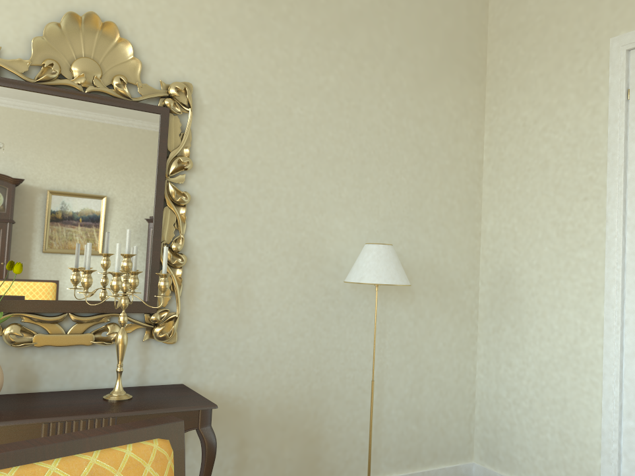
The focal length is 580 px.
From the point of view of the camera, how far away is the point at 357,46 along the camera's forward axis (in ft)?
12.0

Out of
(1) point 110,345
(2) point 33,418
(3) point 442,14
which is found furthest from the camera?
(3) point 442,14

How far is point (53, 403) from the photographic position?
2448 mm

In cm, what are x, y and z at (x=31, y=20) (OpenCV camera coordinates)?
(-133, -102, 271)

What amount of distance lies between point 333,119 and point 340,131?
83mm

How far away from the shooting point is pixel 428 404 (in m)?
3.92

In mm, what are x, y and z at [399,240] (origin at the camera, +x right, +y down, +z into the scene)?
(532, 19, 3813)

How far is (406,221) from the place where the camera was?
12.6 ft

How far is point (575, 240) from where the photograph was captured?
3.55 m

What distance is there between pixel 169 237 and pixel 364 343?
4.62 feet

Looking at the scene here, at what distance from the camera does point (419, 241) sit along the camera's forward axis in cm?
390

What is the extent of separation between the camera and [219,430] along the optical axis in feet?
10.3

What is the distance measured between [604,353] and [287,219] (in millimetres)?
1949

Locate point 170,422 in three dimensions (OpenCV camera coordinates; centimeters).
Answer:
(-28, 36, 113)

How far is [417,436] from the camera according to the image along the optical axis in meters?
3.86

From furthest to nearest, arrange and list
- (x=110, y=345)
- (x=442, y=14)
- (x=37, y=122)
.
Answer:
1. (x=442, y=14)
2. (x=110, y=345)
3. (x=37, y=122)

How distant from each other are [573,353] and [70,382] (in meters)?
2.80

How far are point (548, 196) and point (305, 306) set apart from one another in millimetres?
1701

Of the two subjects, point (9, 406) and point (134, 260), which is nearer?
point (9, 406)

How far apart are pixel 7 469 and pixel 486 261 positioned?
12.0 ft

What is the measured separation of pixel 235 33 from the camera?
3237 mm

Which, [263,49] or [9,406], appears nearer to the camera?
[9,406]

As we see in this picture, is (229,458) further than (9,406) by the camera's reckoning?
Yes
